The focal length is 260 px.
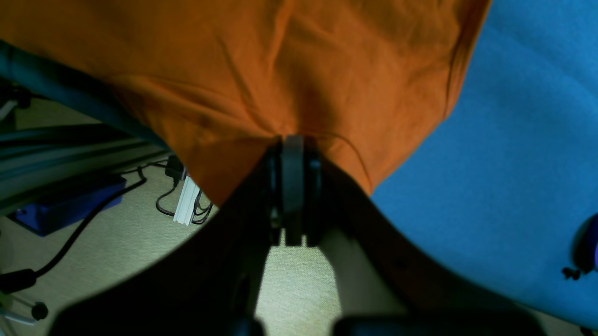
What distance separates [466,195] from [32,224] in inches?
17.08

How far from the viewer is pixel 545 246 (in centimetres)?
20.2

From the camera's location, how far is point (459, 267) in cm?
20.4

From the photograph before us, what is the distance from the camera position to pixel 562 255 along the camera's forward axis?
204mm

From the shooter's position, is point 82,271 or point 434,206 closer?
point 434,206

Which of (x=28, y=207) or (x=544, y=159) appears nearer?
(x=544, y=159)

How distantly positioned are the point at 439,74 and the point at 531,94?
78mm

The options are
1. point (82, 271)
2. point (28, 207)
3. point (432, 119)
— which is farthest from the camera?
point (82, 271)

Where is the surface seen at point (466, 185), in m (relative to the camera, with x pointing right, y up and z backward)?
(0.124, -0.013, -0.190)

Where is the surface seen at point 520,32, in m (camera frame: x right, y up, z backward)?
(0.148, 0.091, -0.169)

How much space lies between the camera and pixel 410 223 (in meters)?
0.20

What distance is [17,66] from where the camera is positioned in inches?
6.90

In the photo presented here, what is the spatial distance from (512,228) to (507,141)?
70 mm

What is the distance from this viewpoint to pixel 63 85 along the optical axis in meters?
0.18

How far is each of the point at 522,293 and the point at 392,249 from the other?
23.7cm

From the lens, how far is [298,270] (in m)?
1.06

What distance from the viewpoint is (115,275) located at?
1.10 metres

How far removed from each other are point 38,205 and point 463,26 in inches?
16.73

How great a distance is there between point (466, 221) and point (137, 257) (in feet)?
4.11

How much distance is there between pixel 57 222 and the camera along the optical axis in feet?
0.96

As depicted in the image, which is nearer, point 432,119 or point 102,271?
point 432,119

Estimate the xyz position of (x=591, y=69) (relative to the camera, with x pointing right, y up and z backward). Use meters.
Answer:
(0.204, 0.069, -0.174)

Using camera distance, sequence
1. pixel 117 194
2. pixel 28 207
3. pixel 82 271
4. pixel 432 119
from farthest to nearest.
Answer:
pixel 82 271 → pixel 117 194 → pixel 28 207 → pixel 432 119
